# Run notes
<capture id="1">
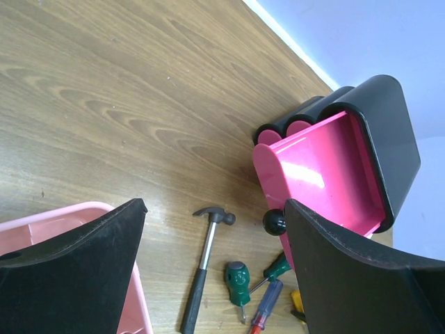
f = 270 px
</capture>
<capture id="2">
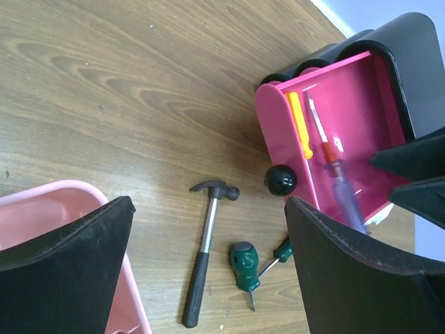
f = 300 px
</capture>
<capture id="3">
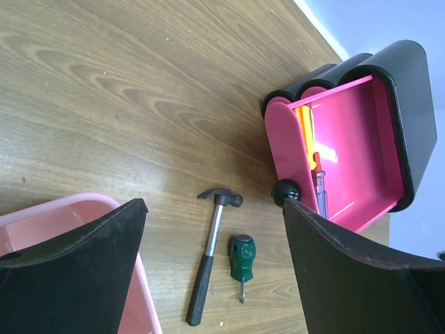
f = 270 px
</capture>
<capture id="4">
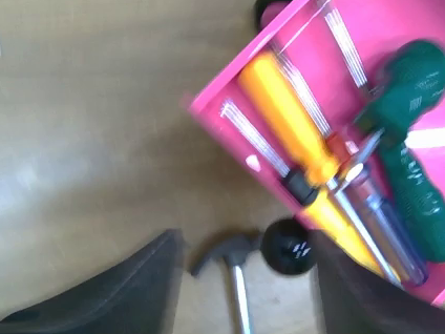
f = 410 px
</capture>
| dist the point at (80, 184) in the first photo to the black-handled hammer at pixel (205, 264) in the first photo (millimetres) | 186 |
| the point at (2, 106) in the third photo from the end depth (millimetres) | 239 |
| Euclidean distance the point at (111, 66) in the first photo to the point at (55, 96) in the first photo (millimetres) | 75 |
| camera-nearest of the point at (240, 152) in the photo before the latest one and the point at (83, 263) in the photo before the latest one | point at (83, 263) in the photo before the latest one |
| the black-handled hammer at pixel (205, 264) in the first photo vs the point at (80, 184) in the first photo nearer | point at (80, 184) in the first photo |
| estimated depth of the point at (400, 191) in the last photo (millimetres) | 211 |
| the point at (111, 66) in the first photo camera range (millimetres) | 321 |
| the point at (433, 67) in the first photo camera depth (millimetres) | 608 |
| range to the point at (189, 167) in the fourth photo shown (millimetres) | 300 |
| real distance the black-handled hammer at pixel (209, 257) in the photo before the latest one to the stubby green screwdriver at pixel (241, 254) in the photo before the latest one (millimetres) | 44 |
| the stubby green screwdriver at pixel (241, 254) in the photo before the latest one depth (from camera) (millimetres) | 350 |
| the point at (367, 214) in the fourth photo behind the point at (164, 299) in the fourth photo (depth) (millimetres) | 79 |
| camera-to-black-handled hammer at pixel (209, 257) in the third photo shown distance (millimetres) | 332 |
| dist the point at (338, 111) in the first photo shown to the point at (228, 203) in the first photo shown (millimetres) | 201 |
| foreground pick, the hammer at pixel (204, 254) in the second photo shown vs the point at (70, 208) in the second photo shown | point at (70, 208) in the second photo shown |
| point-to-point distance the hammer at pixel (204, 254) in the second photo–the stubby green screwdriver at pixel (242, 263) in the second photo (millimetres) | 52 |
